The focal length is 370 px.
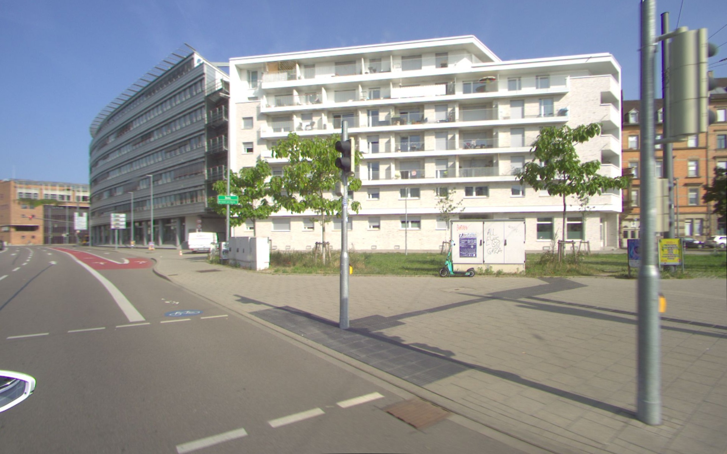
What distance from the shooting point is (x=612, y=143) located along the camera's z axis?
3640 centimetres

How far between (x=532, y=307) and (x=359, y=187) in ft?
32.4

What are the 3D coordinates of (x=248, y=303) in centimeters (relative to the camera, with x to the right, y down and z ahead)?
(-275, 161, 888)

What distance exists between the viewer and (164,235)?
55474 millimetres

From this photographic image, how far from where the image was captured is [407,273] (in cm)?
1358

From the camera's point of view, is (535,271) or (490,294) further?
(535,271)

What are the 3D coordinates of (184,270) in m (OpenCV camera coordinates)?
(-8.06, 1.58, 16.68)

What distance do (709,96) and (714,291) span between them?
9.42m

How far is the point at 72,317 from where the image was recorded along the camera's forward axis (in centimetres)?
718

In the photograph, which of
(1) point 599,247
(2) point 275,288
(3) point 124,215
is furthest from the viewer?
(3) point 124,215

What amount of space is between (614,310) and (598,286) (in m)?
3.77

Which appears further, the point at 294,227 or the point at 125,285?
the point at 294,227

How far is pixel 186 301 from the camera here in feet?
30.8

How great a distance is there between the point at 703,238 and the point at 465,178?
35.7m

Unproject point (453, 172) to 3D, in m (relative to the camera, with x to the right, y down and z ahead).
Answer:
(9.31, -6.19, 38.73)

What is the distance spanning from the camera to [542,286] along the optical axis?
1059cm

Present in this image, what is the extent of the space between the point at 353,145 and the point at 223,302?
5.45 metres

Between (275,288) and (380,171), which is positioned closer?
(275,288)

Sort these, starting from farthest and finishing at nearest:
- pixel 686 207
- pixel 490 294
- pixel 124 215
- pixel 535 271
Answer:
1. pixel 124 215
2. pixel 686 207
3. pixel 535 271
4. pixel 490 294

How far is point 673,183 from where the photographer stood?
10.6 ft

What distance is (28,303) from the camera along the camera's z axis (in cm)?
860

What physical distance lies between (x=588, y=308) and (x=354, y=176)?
5.41 metres

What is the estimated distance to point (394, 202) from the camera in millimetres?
39817
